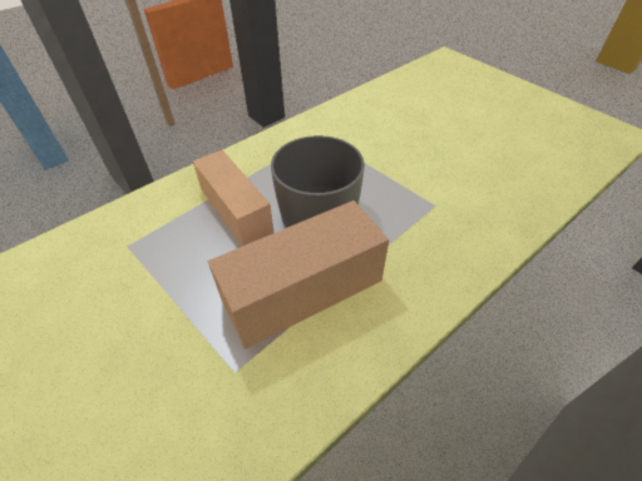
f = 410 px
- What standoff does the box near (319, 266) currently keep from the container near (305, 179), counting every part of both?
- about 1.3cm
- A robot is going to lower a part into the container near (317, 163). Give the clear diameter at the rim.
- about 12.3cm
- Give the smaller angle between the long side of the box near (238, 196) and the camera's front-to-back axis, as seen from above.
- about 34 deg
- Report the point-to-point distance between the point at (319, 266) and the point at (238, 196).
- about 18.7cm
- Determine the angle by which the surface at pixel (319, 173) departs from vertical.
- about 5 deg
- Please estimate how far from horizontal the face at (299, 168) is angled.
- about 86 deg
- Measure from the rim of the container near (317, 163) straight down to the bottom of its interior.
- about 9.3cm
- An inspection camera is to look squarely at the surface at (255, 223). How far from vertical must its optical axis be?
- about 90 deg
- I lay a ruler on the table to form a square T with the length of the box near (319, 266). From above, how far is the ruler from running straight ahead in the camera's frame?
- about 30 deg
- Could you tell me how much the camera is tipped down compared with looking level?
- about 49 deg
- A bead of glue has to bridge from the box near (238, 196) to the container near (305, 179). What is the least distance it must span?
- about 1.4cm
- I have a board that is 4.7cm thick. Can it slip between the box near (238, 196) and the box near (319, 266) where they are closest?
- yes
